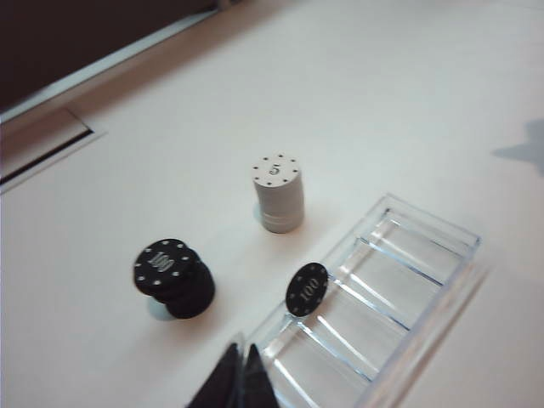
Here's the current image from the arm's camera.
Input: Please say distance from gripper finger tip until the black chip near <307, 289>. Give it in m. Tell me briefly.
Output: 0.167m away.
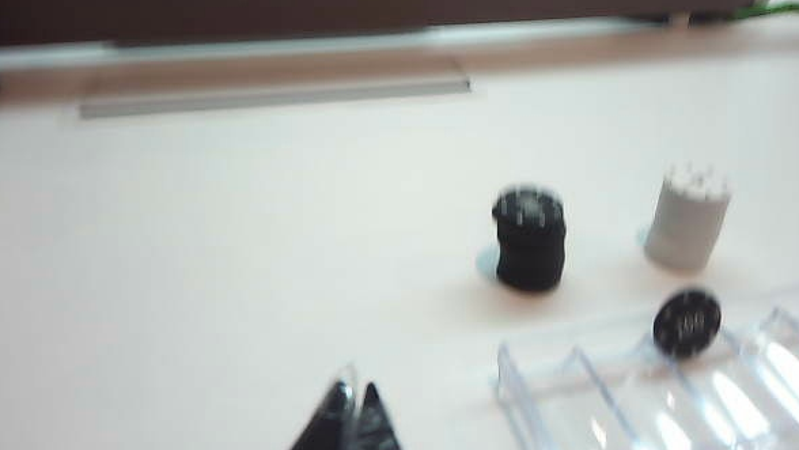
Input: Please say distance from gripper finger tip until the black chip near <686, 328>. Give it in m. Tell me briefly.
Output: 0.268m away.
